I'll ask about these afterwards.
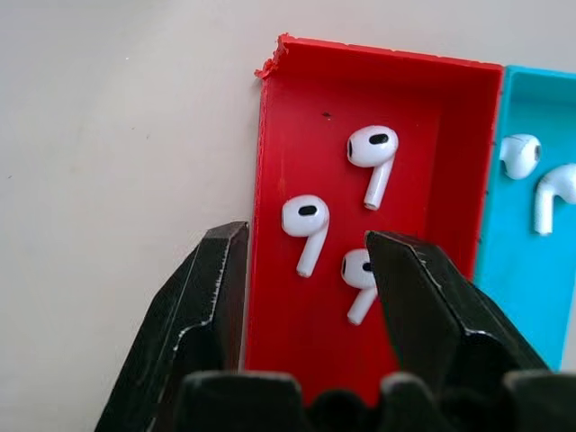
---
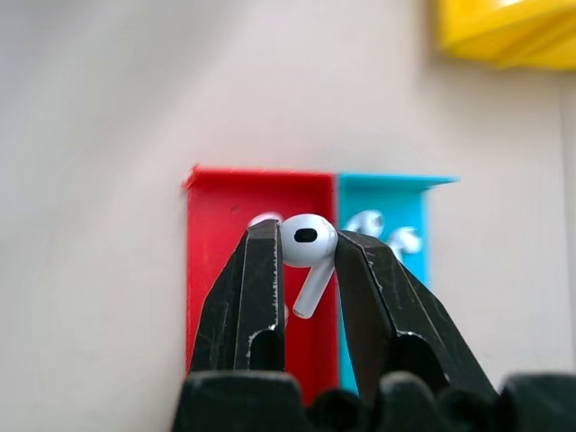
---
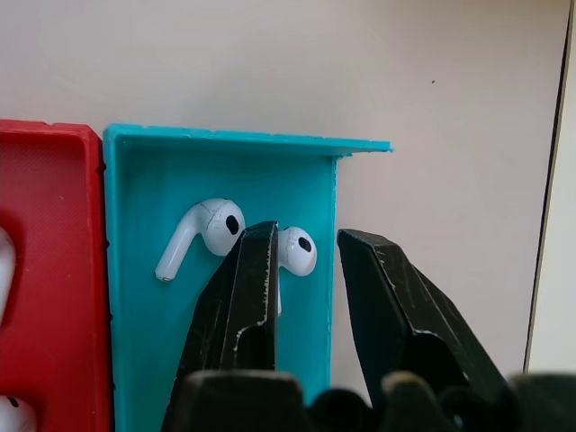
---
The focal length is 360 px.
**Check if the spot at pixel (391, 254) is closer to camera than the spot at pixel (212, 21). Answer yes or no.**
Yes

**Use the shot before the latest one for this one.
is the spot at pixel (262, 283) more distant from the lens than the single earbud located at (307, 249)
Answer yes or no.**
No

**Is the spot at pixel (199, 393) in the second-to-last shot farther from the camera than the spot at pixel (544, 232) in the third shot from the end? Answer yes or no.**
No

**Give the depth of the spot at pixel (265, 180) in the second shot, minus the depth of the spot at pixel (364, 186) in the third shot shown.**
0.060 m

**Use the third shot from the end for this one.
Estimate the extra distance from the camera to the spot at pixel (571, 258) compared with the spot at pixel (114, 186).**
Approx. 0.030 m

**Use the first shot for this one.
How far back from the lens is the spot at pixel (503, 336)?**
Approx. 0.061 m

